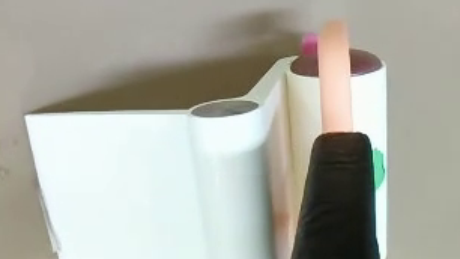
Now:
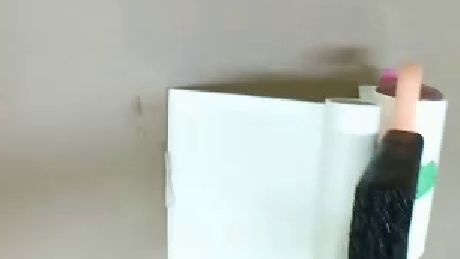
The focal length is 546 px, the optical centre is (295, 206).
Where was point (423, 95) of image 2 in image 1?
[354, 69]
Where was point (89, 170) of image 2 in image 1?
out of view
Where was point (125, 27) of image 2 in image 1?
out of view
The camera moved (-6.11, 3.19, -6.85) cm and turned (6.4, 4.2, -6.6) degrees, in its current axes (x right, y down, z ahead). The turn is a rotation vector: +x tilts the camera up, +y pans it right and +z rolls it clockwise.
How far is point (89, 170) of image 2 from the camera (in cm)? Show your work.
Same point in image 1: out of view, so can't triangulate
Estimated depth: about 26.8 cm
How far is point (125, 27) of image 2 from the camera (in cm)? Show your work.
Same point in image 1: out of view, so can't triangulate
Estimated depth: about 25.5 cm
